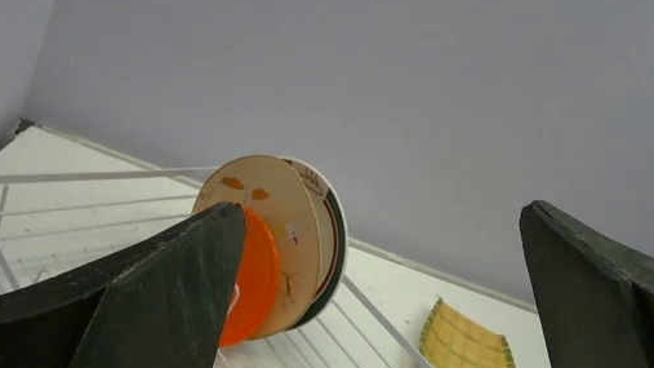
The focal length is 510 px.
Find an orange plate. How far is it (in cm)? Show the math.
Location: (259, 270)
Endpoints: (245, 339), (264, 224)
Apparent size = √((264 - 245)² + (339 - 224)²) = 117 px
Real size ≈ 11.6 cm
Distance = focal length × real size / apparent size = 510 × 11.6 / 117 = 50.6 cm
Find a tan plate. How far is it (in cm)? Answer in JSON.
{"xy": [257, 181], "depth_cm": 56.8}
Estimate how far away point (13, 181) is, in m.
0.542
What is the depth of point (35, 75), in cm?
69.3
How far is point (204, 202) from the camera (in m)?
0.591
